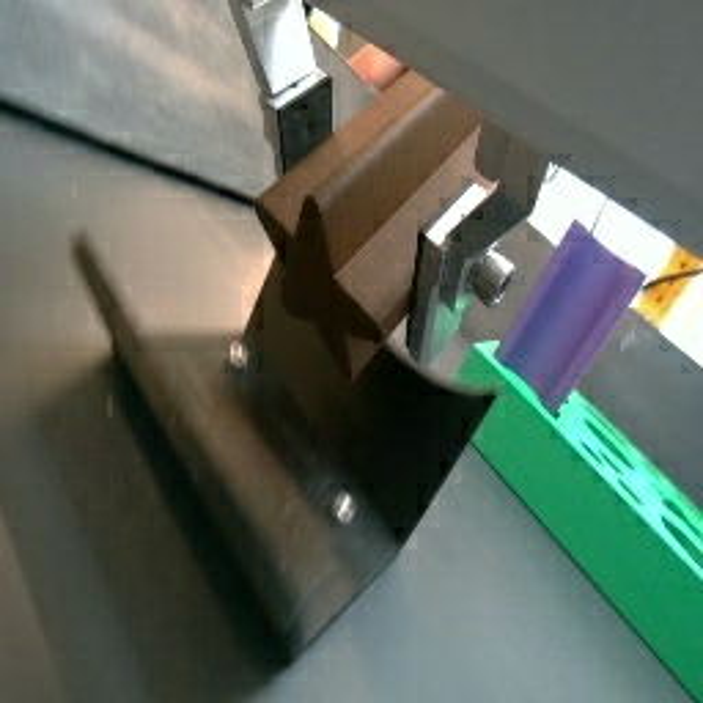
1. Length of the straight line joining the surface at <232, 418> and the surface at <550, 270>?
About 0.270 m
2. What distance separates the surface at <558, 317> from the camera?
About 0.339 m
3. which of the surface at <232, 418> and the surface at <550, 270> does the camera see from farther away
The surface at <550, 270>
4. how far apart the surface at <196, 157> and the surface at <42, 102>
About 0.119 m
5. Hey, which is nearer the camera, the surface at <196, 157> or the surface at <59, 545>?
The surface at <59, 545>
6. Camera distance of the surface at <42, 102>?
About 0.268 m
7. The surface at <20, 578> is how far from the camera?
About 0.105 m
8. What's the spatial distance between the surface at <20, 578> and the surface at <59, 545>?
About 0.011 m
